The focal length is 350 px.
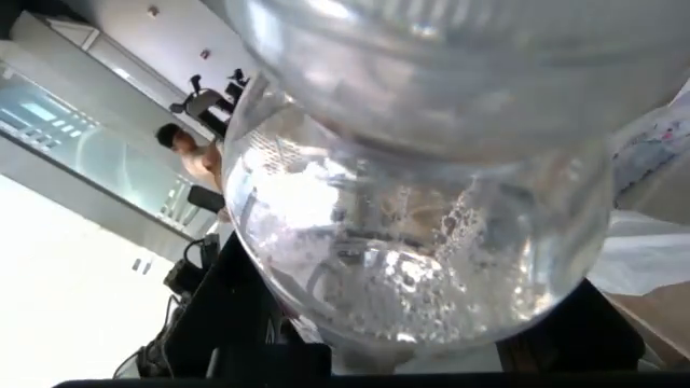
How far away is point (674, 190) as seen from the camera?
46.4 cm

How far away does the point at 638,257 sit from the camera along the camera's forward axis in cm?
40.1

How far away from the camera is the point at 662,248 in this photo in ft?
1.269

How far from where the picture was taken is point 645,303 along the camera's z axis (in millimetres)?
417

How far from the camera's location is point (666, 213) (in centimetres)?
45.7

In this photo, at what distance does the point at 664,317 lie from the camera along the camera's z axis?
396mm
